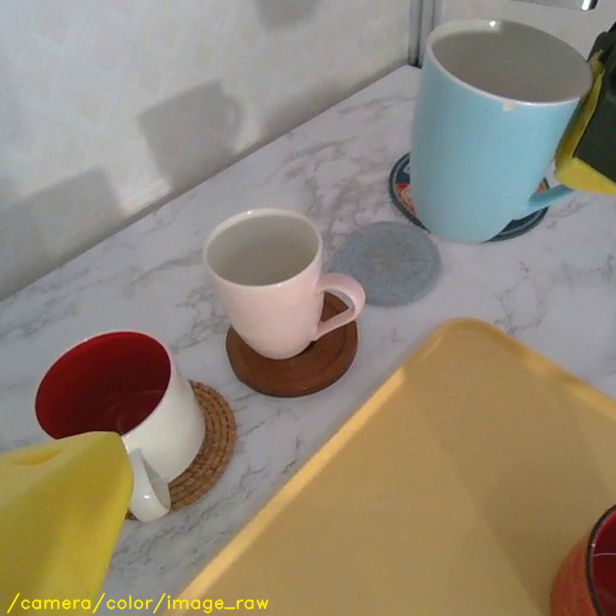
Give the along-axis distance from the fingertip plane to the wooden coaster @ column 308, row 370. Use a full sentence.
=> The wooden coaster @ column 308, row 370 lies ahead of the gripper tips, along the gripper axis, by 25.5 cm.
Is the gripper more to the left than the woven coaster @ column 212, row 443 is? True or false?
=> False
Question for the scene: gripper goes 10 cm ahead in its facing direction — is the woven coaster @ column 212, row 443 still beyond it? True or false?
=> True
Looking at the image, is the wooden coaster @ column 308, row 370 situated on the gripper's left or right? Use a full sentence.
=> With the gripper as reference, the wooden coaster @ column 308, row 370 sits to the left.
